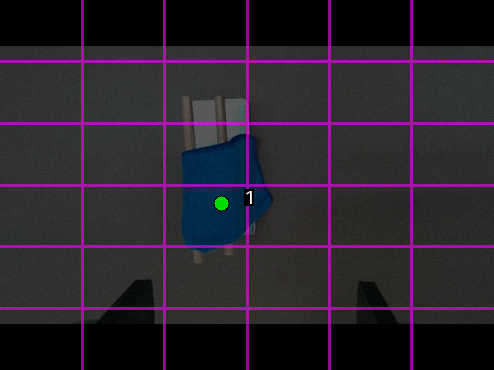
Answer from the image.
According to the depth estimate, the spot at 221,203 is 515 mm from the camera.
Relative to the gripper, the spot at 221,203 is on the left.
